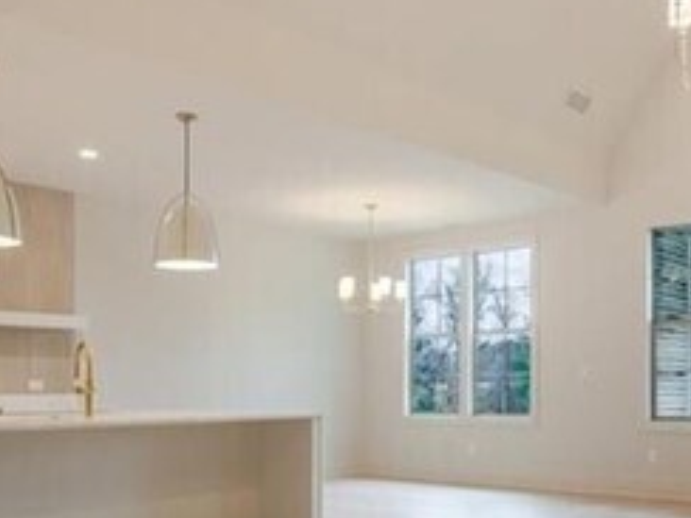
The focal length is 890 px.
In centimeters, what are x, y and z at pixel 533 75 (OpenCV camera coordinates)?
(148, -142, 702)

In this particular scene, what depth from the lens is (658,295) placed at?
7973 mm

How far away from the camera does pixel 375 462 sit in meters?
10.0

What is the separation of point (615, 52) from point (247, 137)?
338 centimetres

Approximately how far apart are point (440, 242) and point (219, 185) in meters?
3.03

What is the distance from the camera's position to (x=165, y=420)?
15.5 feet

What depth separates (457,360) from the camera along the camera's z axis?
9488mm

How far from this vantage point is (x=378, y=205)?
27.3 feet

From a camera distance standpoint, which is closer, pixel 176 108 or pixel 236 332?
pixel 176 108

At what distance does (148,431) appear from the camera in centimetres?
517

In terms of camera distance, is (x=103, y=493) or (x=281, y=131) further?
(x=281, y=131)

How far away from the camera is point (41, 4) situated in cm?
433

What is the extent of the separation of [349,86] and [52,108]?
5.93 feet

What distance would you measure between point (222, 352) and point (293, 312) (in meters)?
1.04

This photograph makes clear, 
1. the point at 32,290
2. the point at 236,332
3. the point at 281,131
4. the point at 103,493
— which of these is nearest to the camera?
the point at 103,493

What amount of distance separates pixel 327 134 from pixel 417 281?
14.3 feet

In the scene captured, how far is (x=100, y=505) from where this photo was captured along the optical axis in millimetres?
4860

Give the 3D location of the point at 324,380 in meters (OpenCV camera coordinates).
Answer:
(-0.22, 1.37, 9.86)

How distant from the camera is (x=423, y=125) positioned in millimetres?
6414

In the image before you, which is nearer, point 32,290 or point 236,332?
point 32,290

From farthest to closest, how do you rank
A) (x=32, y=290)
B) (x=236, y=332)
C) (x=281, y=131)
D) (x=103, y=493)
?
1. (x=236, y=332)
2. (x=32, y=290)
3. (x=281, y=131)
4. (x=103, y=493)

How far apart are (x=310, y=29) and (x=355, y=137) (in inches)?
31.7

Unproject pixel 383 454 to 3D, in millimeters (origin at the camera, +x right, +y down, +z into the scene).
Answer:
(446, 2232, 9938)
